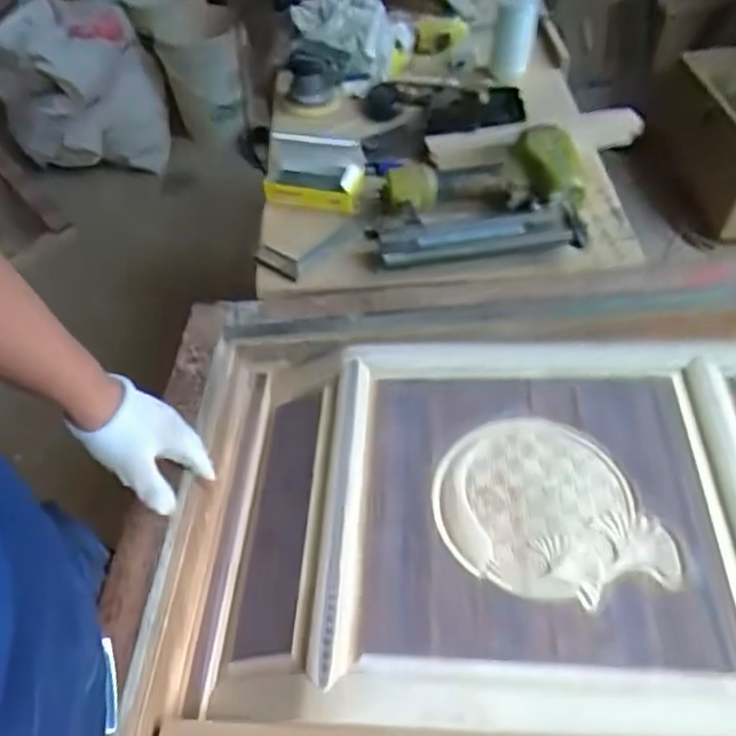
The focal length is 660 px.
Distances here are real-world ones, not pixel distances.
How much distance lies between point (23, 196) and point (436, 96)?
149.4 centimetres

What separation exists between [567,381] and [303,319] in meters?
0.311

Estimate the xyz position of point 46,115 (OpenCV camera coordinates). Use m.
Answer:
(-0.977, -0.767, 1.986)

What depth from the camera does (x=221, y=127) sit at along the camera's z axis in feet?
7.331

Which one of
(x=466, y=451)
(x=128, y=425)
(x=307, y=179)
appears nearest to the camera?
(x=128, y=425)

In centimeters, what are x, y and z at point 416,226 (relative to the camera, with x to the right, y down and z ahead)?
(5.9, -17.6, 82.9)

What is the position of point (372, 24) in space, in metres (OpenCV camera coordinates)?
(0.006, -0.561, 1.096)

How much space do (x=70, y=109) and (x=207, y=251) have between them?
687 mm

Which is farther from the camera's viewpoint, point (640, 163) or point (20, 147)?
point (20, 147)

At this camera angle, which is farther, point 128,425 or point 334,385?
point 334,385

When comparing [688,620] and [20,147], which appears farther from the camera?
[20,147]

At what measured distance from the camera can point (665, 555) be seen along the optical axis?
601mm

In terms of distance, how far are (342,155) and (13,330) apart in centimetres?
55.3

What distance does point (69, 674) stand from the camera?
1.125 ft

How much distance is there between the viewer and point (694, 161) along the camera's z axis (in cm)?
172.4

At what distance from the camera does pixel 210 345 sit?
2.608 feet

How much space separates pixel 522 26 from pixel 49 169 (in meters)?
1.719

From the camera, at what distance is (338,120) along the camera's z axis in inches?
40.87

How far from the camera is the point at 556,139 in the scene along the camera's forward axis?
857 millimetres

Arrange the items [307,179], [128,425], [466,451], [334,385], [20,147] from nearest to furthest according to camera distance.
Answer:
1. [128,425]
2. [466,451]
3. [334,385]
4. [307,179]
5. [20,147]

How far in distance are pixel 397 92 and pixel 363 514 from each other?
2.355 feet

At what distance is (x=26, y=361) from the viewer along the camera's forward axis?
0.465 meters

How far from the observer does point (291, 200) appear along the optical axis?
2.985 ft
